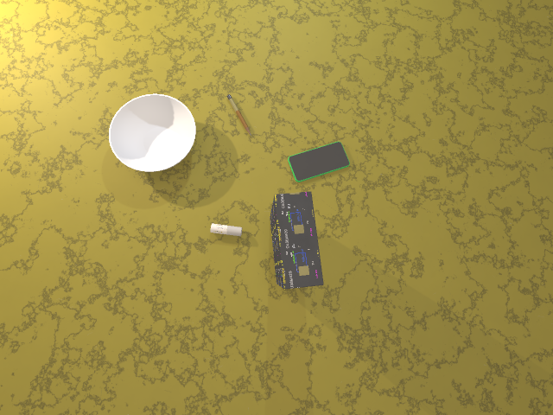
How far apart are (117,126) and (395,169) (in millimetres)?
686

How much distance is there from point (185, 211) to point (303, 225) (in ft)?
1.089

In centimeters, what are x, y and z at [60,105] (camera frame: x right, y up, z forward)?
(-54.1, 25.7, 70.6)

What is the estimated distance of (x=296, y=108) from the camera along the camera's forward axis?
2.439ft

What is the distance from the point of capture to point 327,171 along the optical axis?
2.298ft

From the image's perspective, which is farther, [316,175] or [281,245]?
[316,175]

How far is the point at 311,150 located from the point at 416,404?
0.615m

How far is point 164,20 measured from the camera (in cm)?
77.9

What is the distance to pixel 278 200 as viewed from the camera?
18.40 inches

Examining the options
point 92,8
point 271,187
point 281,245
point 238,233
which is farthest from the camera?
point 92,8

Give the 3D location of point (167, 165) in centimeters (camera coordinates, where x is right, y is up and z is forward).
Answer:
(-25.8, 9.9, 66.5)

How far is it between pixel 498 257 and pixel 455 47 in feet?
1.976

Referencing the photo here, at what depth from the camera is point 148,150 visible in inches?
27.12

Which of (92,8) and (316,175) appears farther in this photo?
(92,8)

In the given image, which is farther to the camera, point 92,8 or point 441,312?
point 92,8

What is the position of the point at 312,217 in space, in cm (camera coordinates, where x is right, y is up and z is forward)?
(5.9, -1.6, 46.4)

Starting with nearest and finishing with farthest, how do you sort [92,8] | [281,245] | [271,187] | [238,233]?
[281,245], [238,233], [271,187], [92,8]

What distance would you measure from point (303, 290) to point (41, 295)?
0.570m

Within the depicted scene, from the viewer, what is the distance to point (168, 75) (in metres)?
0.742

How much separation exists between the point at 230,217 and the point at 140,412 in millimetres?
437

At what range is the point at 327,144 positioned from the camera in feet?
2.352

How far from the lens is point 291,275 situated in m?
0.442

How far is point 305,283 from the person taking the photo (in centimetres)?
44.0
